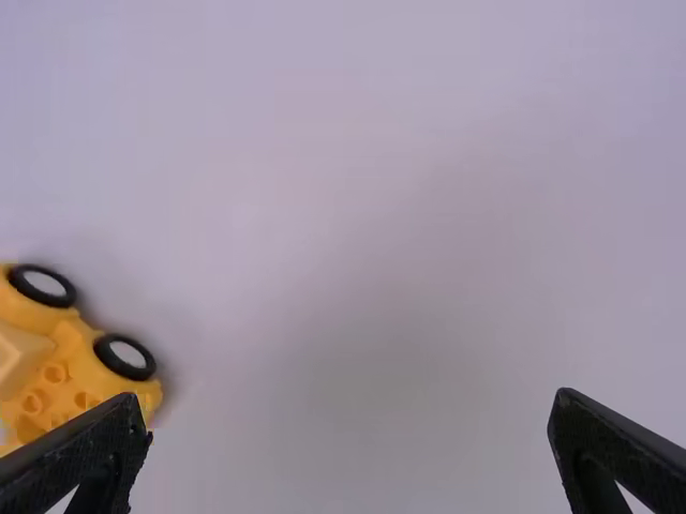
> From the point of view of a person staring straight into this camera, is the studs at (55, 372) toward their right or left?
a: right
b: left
a
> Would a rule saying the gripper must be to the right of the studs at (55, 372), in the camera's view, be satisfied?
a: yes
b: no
a
